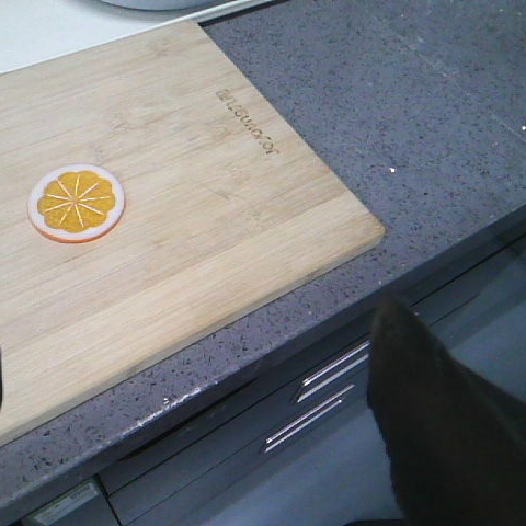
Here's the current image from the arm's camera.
Query: Planning a pinch grasp on the orange at (78, 202): how wide is it? Reply in plain English.
Result: The orange at (78, 202) is approximately 0.057 metres in width.
Query: I'd like the distance from the camera to the orange at (78, 202). Reply in plain English.
Result: The orange at (78, 202) is at a depth of 0.326 metres.
